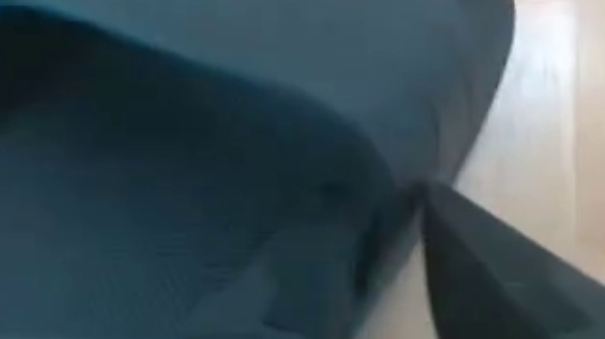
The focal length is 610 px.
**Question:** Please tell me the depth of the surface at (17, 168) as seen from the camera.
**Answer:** 5.9 in.

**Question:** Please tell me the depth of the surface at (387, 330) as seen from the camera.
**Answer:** 5.3 in.

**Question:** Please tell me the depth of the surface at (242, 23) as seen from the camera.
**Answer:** 4.9 in.

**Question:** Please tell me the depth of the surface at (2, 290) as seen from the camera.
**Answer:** 5.3 in.

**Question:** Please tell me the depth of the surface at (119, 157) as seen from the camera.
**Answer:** 6.0 in.

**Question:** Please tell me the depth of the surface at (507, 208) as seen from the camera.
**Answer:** 6.0 in.

